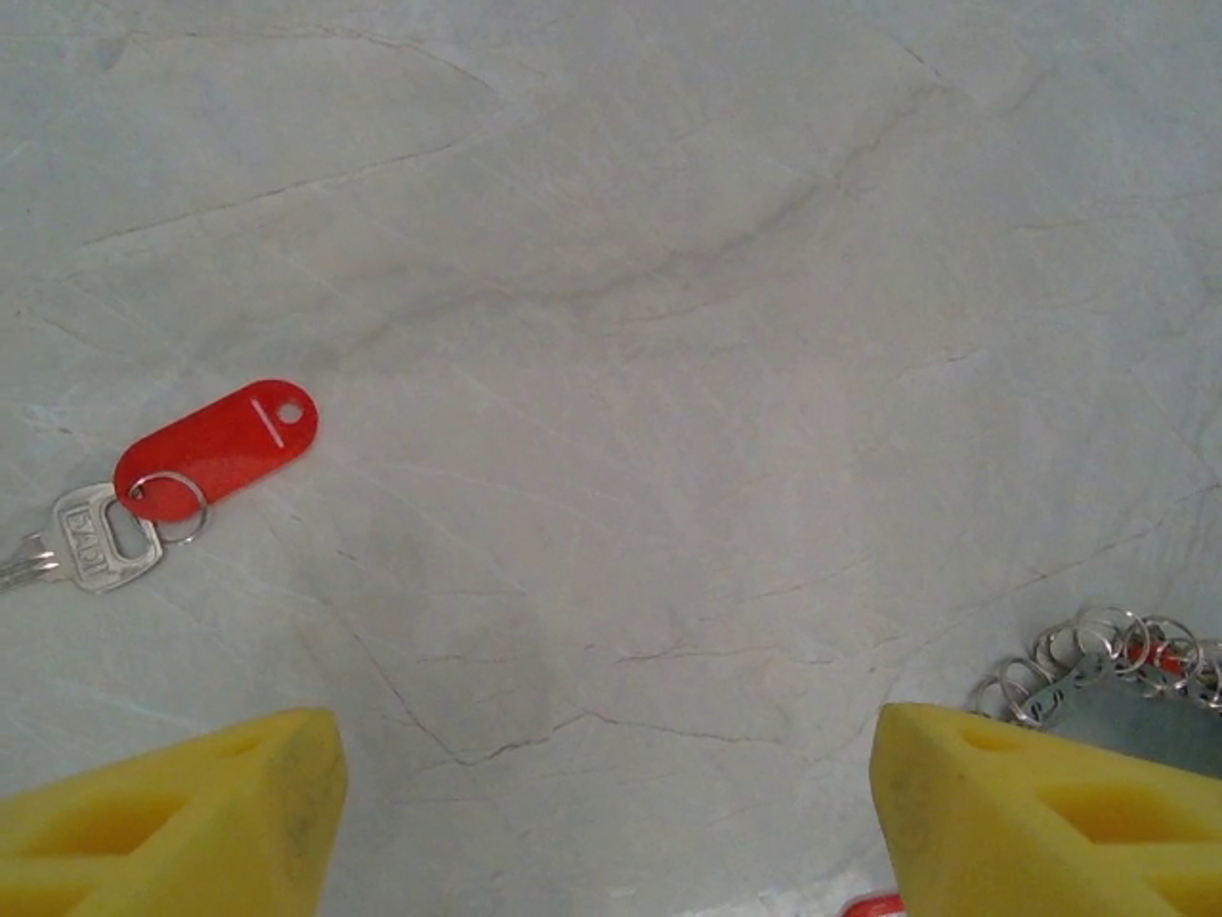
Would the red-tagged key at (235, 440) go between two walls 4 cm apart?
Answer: Yes.
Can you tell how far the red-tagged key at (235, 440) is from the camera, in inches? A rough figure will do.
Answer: 7 in.
